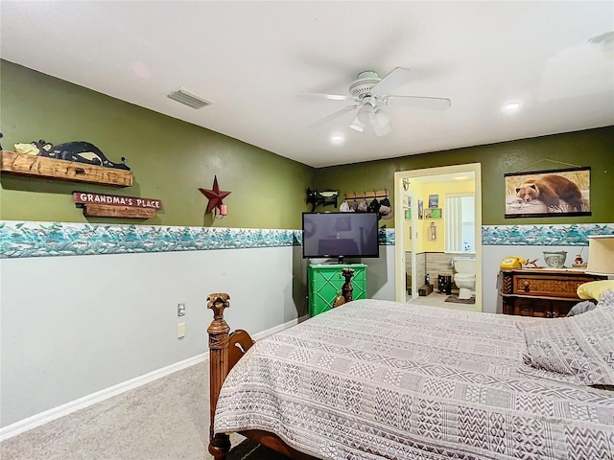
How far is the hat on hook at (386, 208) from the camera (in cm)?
484.4
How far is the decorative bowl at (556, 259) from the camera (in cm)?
349.2
